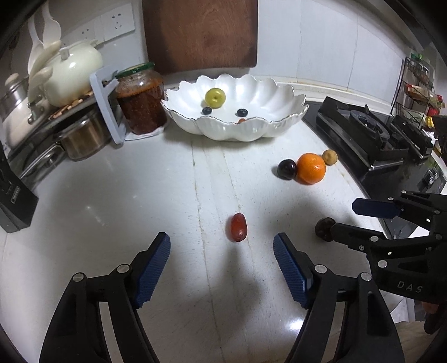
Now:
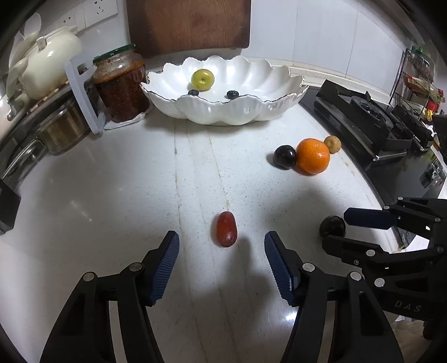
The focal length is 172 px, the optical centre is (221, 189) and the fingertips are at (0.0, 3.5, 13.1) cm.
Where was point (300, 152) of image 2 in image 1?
[300, 164]
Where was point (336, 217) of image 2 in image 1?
[329, 218]
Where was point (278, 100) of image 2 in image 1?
[282, 120]
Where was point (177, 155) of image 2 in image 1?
[195, 166]
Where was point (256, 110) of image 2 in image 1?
[263, 129]
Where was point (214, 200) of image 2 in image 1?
[228, 204]
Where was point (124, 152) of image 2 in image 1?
[146, 162]
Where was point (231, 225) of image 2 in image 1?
[243, 224]
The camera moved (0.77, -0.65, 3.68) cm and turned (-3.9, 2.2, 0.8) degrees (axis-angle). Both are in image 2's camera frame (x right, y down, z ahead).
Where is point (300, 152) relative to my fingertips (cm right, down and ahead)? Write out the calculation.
Same point in image 1: (300, 164)
Lens distortion: small
Corrected for the turn = (300, 164) rotated by (3.9, -2.2, -0.8) degrees = (293, 151)
Parallax in x = 293 - 300 = -7 px, too small to triangulate
Depth ≈ 18.1 cm
Right of the camera ≈ 9.2 cm
Down from the camera ≈ -4.4 cm
From the fingertips = (right, down, depth) - fingertips = (9.2, -4.4, 18.1) - (0.0, 3.5, 13.1) = (9.2, -7.9, 5.0) cm
Would closing now pinch that exact spot? no
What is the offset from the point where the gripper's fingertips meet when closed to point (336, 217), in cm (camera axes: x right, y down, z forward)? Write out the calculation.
Same point in image 1: (329, 218)
Lens distortion: large, but it has little effect on this depth
Corrected for the turn = (329, 218) rotated by (3.9, -2.2, -0.8) degrees = (319, 204)
Parallax in x = 319 - 336 = -17 px
Pixels from centre = 319 - 221 = 98 px
Depth = (focal length × move right - pixels from centre × move ahead) / parallax = (172 × 0.77 - 98 × 3.68) / (-17) = (132.44 - 360.64) / (-17) = -228.2 / (-17) = 13.4 cm
Right of the camera ≈ 10.8 cm
Down from the camera ≈ 2.6 cm
From the fingertips = (right, down, depth) - fingertips = (10.8, 2.6, 13.4) - (0.0, 3.5, 13.1) = (10.8, -0.9, 0.3) cm
Would closing now pinch that exact spot? no
